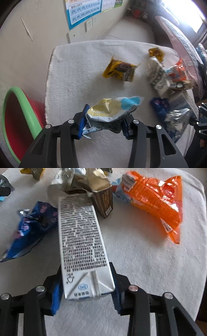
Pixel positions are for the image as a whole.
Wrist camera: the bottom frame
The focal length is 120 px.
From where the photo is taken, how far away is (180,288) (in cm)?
15.1

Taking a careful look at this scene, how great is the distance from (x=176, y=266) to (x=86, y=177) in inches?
6.80

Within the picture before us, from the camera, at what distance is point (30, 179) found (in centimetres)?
20.0

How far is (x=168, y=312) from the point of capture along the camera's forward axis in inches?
2.42

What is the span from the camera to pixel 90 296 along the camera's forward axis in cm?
8.6

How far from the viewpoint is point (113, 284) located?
9.2 centimetres

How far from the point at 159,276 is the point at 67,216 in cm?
14.1

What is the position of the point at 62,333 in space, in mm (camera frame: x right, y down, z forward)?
(-51, 119, 137)

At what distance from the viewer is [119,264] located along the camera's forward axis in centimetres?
16.0

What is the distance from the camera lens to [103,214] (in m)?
0.161

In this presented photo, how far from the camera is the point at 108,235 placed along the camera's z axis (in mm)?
169

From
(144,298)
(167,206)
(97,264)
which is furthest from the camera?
(167,206)

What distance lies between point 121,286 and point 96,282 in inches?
0.78

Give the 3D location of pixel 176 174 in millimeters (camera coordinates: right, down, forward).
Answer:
(174, -162, 196)

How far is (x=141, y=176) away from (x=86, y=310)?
192 mm

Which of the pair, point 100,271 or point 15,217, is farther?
point 15,217

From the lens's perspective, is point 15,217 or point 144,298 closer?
point 144,298
